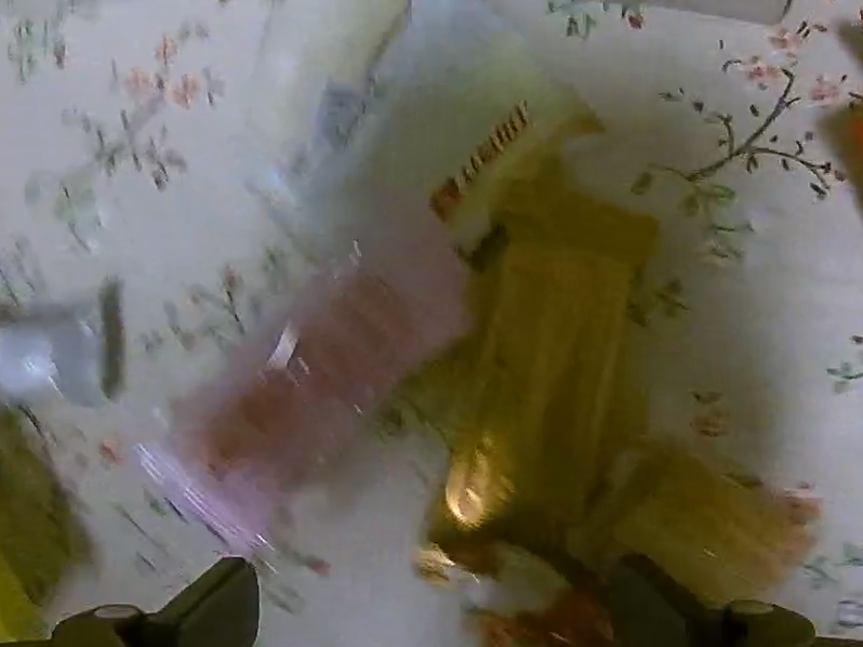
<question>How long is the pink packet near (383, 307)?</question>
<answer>Probably 10.0 cm.</answer>
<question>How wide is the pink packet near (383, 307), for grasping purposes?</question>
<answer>Somewhere near 3.3 cm.</answer>
